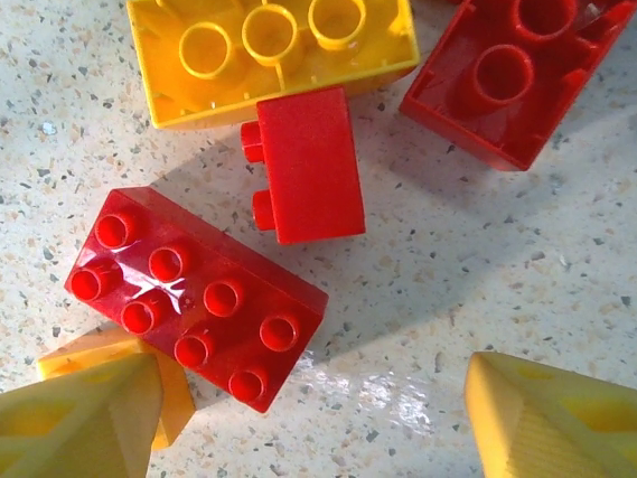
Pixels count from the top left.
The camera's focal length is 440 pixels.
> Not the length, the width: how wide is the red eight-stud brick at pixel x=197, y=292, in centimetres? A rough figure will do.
about 3 cm
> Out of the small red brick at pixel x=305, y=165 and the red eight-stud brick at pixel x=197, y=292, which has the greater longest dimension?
the red eight-stud brick
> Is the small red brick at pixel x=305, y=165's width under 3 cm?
yes
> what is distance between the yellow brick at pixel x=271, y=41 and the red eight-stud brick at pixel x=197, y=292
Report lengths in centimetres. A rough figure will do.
about 6 cm
